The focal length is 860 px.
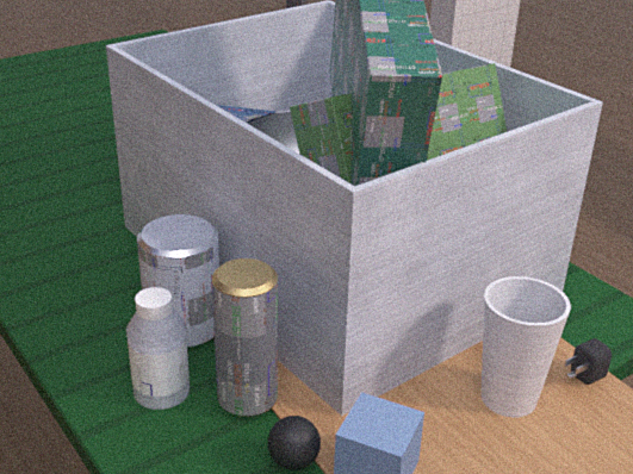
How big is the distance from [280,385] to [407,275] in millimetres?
160

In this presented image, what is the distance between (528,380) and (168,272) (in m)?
0.326

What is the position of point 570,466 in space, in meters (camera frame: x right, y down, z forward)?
(0.207, 0.187, 0.701)

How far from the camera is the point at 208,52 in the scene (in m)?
0.971

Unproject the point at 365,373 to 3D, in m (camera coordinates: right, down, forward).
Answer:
(0.042, 0.118, 0.739)

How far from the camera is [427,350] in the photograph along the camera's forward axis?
78.6cm

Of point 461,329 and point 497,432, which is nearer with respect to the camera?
point 497,432

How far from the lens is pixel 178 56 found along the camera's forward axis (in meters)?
0.949

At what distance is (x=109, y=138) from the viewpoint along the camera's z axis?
1.223m

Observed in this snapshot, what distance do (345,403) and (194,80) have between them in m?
0.432

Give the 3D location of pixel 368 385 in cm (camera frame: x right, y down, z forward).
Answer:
(4.6, 13.0, 75.0)

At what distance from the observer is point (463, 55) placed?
35.49 inches

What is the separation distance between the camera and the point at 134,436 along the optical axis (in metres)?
0.720

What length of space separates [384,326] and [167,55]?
412 millimetres

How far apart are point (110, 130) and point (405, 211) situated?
693 millimetres

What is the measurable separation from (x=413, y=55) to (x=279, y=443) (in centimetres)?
31.3

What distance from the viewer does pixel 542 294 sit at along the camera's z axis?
739 millimetres

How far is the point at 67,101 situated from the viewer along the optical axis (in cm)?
133.6

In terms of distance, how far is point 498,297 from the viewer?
2.437 ft
